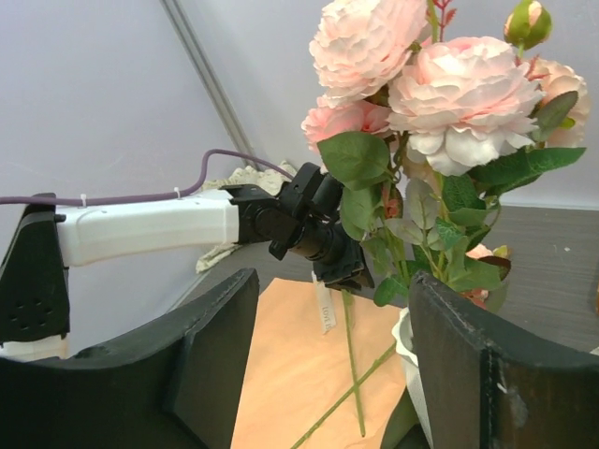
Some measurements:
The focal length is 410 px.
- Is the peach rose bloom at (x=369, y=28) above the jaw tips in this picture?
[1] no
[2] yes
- 2
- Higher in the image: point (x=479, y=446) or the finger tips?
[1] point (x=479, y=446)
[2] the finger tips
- 2
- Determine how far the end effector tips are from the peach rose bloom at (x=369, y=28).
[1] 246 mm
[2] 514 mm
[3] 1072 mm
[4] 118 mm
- 4
